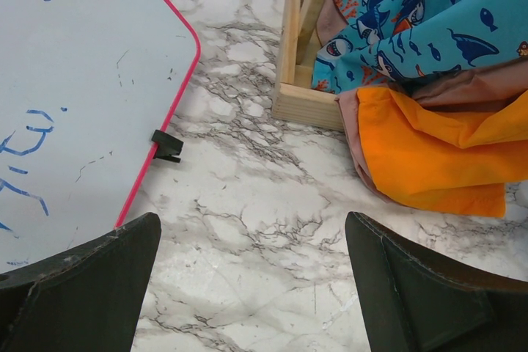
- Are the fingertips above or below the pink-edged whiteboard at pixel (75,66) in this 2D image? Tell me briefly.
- In the 2D image, the fingertips are below the pink-edged whiteboard at pixel (75,66).
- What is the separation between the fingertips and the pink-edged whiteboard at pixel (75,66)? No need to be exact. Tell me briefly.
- My estimate: 23 centimetres.
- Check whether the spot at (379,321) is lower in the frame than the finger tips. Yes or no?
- Yes.
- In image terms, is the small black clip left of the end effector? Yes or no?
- Yes.
